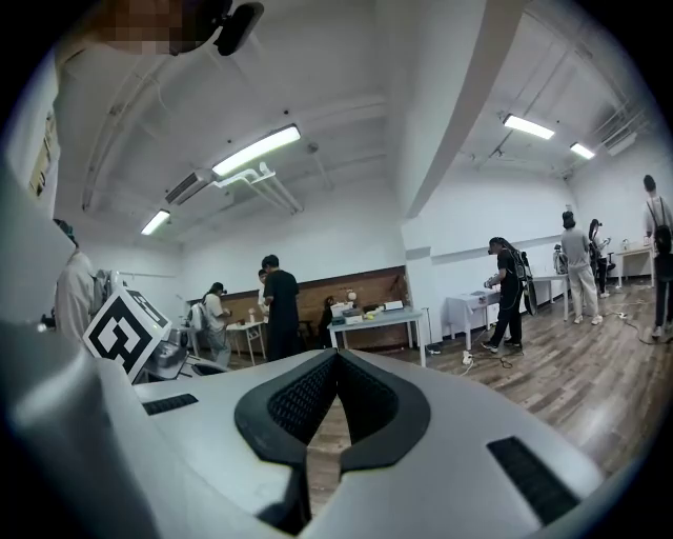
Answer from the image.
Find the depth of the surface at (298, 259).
101.1 inches from the camera.

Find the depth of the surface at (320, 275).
98.8 inches from the camera.

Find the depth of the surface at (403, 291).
95.2 inches from the camera.

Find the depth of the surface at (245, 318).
105.7 inches from the camera.

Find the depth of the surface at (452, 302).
83.4 inches from the camera.

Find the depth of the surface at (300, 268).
100.7 inches from the camera.

